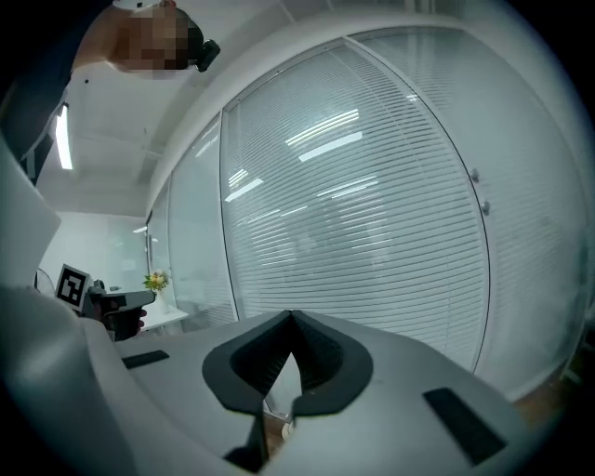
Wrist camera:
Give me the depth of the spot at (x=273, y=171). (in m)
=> 0.458
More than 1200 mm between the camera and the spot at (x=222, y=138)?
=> Nope
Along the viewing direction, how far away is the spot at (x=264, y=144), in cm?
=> 48.8
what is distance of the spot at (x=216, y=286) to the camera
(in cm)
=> 58.4
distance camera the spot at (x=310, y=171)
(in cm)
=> 40.0
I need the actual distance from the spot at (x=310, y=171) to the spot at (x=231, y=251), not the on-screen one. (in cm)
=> 42.4
